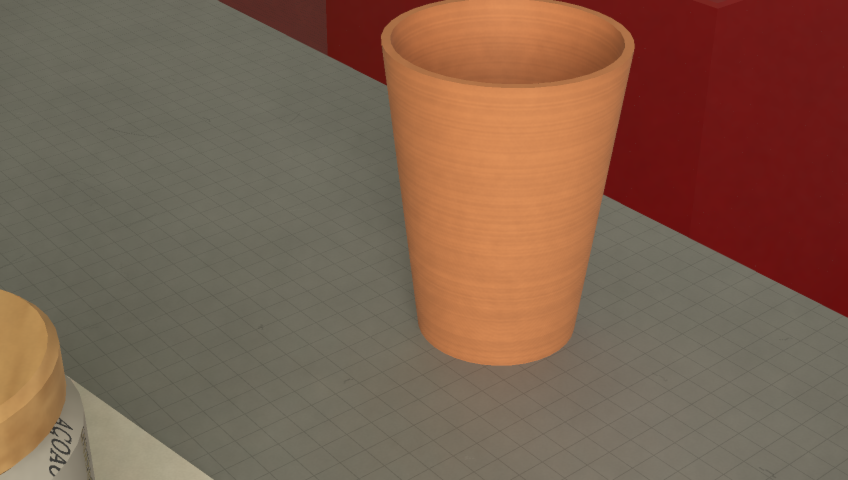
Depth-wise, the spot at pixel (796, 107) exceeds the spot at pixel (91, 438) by 44.7 inches.
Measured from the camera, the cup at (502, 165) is 15.4 inches away.
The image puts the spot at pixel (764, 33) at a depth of 56.4 inches.
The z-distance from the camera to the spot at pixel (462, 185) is 15.7 inches.
